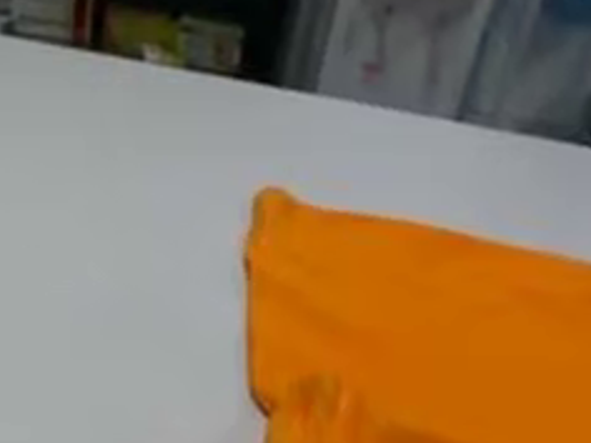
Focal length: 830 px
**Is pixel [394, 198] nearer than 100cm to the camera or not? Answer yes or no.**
Yes.

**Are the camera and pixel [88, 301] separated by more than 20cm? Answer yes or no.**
Yes.

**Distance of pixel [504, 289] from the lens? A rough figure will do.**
I'd estimate 46cm.

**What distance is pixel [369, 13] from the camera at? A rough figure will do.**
Maybe 164cm.

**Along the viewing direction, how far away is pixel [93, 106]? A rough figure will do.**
That's 58cm.

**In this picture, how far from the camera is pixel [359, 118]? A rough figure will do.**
Its depth is about 69cm.

